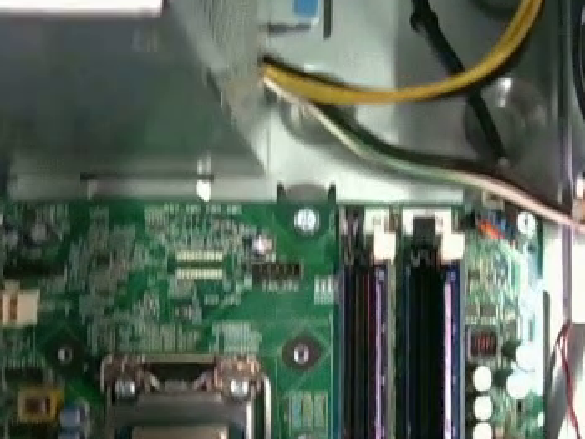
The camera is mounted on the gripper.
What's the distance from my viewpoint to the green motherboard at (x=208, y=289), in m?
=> 0.217 m
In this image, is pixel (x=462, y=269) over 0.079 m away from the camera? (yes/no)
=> yes
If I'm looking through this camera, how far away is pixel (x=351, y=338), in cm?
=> 21.2 cm
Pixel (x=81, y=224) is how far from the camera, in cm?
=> 22.0 cm
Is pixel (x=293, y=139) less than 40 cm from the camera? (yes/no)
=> yes
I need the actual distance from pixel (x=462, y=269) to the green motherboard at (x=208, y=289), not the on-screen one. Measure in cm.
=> 8.2 cm
